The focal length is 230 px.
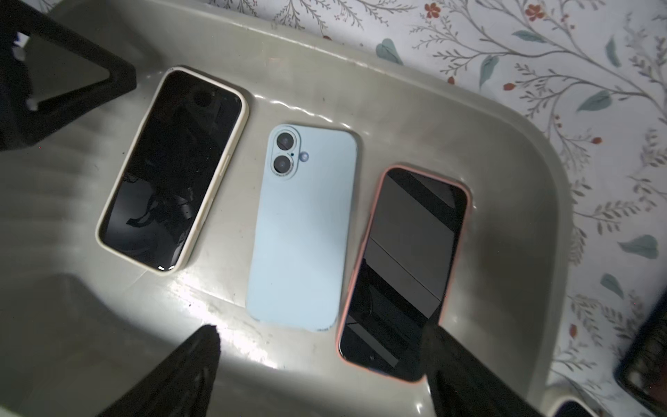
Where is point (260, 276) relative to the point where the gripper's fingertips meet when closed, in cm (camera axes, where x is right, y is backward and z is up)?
(-5.2, -9.7, -0.4)

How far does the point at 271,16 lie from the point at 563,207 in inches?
10.24

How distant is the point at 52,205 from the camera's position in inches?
7.09

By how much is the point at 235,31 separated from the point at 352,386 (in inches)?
9.88

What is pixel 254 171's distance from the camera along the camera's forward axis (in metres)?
0.200

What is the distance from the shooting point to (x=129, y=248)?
0.612 feet

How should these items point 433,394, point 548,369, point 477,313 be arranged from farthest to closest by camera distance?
point 477,313 → point 548,369 → point 433,394

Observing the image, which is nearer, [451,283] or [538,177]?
[538,177]

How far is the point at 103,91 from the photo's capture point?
149 mm

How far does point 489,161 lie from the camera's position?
15.8 cm

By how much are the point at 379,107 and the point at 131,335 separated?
253 millimetres

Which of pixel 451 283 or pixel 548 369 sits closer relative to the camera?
pixel 548 369

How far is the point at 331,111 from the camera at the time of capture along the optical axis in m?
0.185

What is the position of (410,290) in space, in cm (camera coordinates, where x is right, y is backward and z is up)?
(6.9, -18.6, -6.4)

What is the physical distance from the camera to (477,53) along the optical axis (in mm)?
208

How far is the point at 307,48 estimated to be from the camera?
5.47 inches

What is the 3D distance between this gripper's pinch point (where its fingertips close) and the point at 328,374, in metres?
0.120

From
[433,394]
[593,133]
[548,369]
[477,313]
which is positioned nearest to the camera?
[433,394]

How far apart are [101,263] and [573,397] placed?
0.394 metres

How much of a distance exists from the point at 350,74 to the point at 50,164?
22.5 cm

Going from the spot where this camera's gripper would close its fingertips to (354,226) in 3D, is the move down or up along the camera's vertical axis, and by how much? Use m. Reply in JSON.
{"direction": "up", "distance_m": 0.034}

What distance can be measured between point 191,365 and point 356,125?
171 millimetres

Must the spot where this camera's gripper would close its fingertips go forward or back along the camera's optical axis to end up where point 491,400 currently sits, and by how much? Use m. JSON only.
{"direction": "back", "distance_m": 0.030}

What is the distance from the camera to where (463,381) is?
0.241ft

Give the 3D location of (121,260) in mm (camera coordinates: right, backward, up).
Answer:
(-168, -194, -43)

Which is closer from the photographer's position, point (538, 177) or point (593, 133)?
point (538, 177)

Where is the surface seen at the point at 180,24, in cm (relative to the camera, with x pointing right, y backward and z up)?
(-9.2, -15.0, 10.8)
